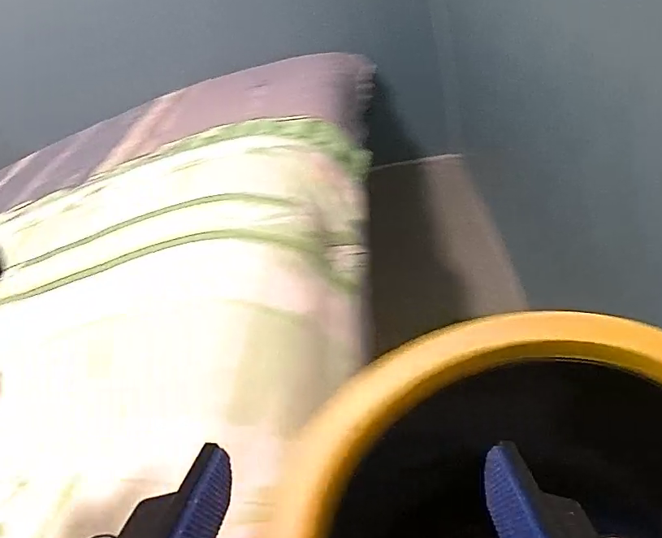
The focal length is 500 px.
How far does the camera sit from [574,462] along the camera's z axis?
0.284 metres

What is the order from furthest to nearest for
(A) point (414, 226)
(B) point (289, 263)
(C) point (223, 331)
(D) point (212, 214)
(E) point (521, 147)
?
(A) point (414, 226)
(E) point (521, 147)
(D) point (212, 214)
(B) point (289, 263)
(C) point (223, 331)

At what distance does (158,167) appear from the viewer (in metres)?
0.750

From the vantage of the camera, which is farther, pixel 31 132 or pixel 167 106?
pixel 31 132

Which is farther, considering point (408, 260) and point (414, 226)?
point (414, 226)

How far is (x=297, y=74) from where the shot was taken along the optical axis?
1.317 meters

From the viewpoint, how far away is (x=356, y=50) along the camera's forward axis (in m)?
1.571

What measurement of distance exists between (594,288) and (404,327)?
21.93 inches

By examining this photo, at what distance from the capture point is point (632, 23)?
14.30 inches

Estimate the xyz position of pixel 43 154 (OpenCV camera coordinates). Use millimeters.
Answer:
(-1066, -448, 1607)

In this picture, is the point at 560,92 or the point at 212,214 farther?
the point at 560,92

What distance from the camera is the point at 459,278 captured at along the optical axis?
1.208m

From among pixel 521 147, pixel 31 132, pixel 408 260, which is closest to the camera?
pixel 521 147

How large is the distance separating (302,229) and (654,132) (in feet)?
1.220

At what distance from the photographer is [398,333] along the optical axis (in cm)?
111.8

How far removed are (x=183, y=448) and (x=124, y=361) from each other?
120 millimetres

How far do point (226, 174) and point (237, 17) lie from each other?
1.154 metres

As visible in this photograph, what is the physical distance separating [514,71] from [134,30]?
4.382ft

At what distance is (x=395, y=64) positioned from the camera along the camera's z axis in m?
1.594

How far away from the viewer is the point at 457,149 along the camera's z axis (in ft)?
5.651

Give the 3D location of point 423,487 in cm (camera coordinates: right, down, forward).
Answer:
(5.8, 13.8, 29.2)

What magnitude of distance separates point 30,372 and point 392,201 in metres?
1.311

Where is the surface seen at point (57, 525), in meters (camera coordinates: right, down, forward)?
(-0.183, 0.160, 0.259)
